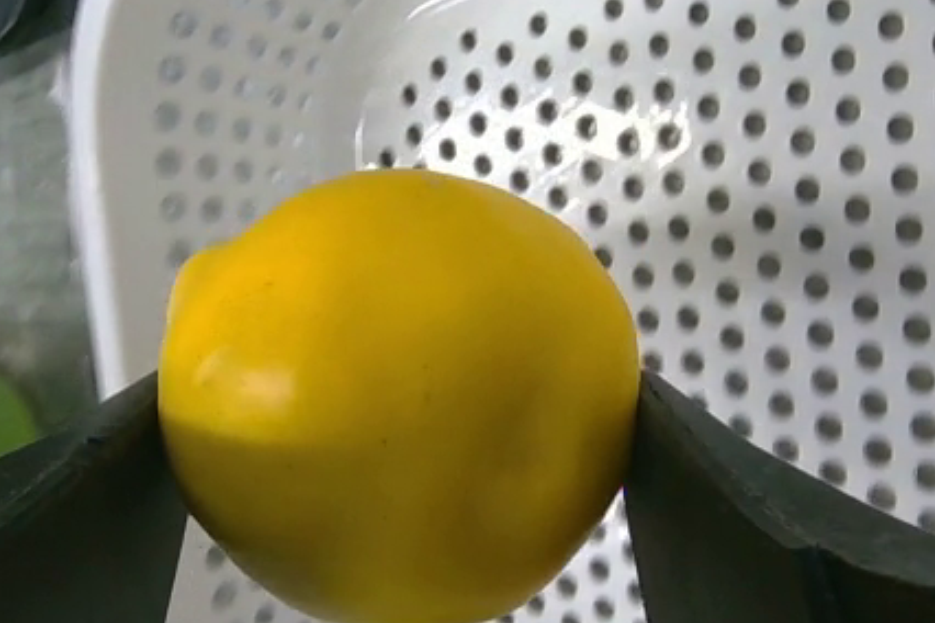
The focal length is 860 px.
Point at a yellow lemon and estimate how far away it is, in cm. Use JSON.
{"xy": [400, 374], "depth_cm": 10.5}
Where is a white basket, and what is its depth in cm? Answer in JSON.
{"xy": [775, 20], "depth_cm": 20.9}
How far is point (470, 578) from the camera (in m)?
0.113
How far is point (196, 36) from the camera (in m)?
0.217
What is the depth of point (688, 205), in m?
0.224
